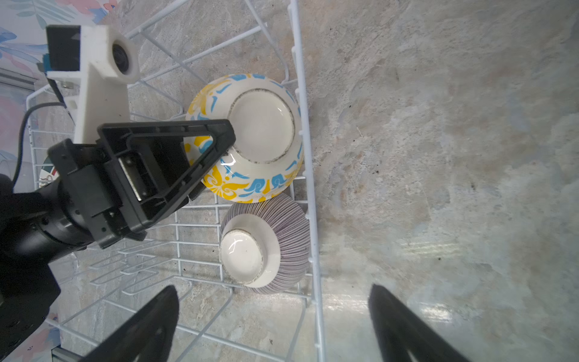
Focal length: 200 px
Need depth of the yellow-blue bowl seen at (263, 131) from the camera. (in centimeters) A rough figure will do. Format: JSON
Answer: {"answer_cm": 16}
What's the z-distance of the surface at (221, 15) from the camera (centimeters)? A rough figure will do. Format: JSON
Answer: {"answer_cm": 30}
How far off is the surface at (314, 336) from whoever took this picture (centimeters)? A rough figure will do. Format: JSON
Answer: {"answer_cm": 25}
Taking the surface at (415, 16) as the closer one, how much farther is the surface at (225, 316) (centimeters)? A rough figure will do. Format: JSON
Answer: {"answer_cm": 11}
